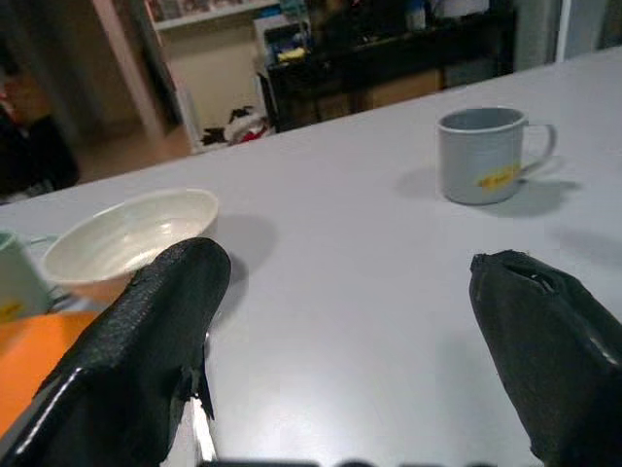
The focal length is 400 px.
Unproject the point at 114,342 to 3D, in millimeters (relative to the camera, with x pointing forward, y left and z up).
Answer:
(60, 30, -16)

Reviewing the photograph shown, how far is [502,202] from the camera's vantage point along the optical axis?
39.2 cm

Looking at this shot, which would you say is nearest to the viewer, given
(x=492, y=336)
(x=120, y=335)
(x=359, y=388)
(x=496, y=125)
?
(x=120, y=335)

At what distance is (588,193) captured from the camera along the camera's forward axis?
1.240 feet

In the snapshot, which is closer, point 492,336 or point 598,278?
point 492,336

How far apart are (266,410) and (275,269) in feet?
0.484

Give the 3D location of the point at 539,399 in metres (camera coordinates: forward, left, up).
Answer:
(0.074, -0.042, -0.031)

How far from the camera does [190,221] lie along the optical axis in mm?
394

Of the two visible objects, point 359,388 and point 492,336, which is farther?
point 359,388

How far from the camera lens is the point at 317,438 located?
221 mm

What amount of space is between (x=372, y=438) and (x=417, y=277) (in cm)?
13.9

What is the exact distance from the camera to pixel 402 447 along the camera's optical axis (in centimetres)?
20.7

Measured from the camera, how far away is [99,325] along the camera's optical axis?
0.208ft

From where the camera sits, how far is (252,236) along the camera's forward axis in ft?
1.402

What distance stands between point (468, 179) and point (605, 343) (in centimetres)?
34.6

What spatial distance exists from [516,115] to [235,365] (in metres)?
0.336

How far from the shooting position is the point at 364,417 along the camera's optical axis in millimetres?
225

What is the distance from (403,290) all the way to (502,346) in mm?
227

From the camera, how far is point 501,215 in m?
0.372

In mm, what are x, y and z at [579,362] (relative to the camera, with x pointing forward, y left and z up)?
(63, -42, -20)

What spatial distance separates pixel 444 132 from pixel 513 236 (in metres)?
0.115

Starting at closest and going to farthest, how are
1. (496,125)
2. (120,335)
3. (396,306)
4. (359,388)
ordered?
(120,335) → (359,388) → (396,306) → (496,125)

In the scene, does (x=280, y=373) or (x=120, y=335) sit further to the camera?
(x=280, y=373)
